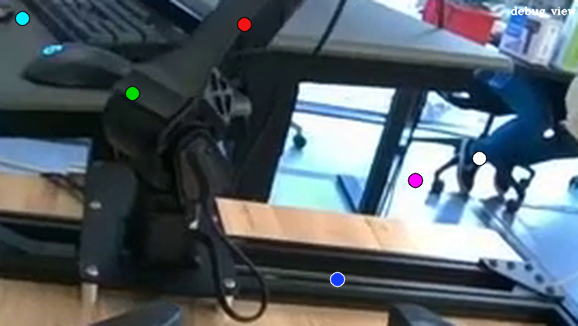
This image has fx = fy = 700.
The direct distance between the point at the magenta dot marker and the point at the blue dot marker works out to 2.855 m.
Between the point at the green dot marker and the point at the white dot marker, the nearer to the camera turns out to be the point at the green dot marker.
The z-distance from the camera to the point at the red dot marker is 0.528 m.
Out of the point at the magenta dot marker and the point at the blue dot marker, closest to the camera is the point at the blue dot marker.
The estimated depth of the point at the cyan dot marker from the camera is 0.928 m.
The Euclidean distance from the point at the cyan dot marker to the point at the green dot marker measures 0.513 m.
